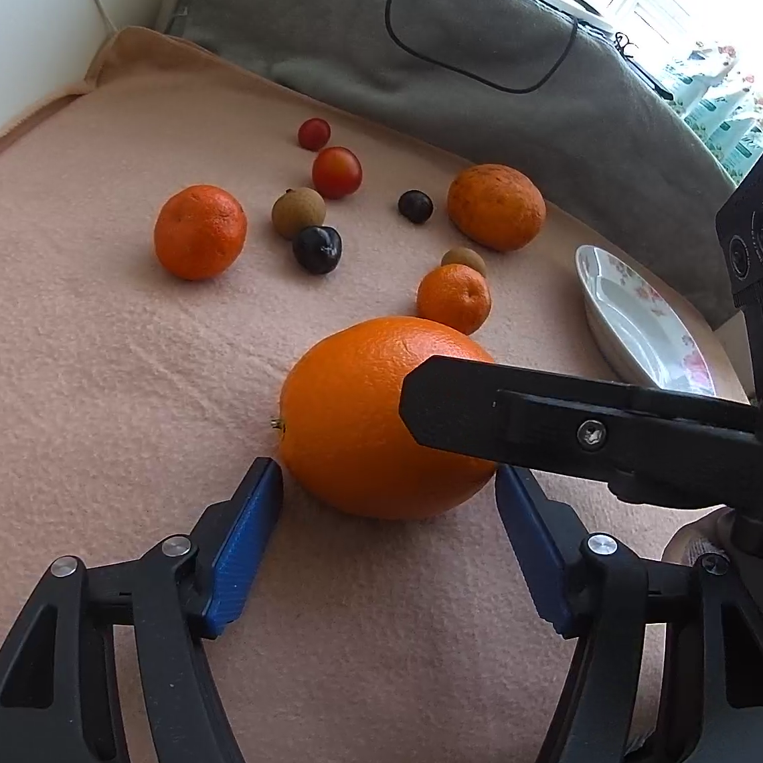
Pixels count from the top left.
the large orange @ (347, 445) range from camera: 4 inches.
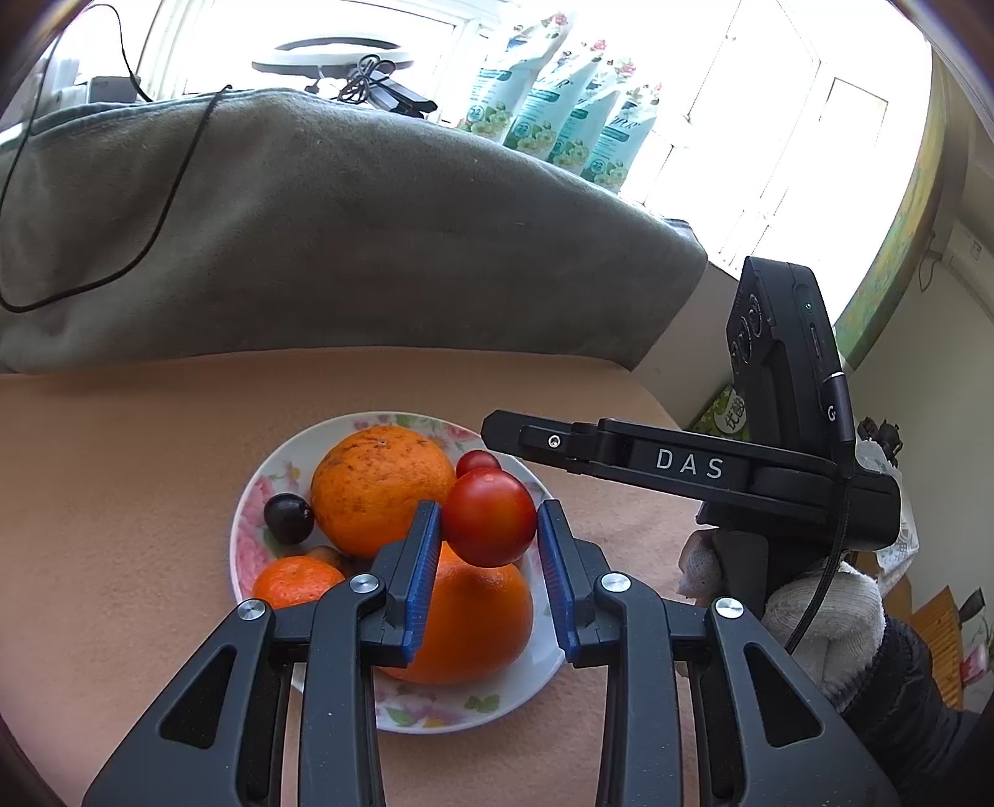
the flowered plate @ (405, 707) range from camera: 5 inches.
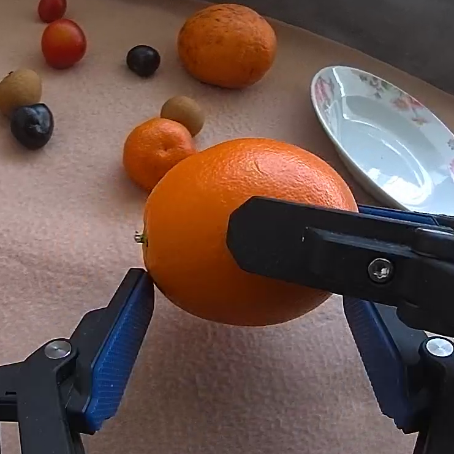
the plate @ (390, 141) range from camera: 13 inches.
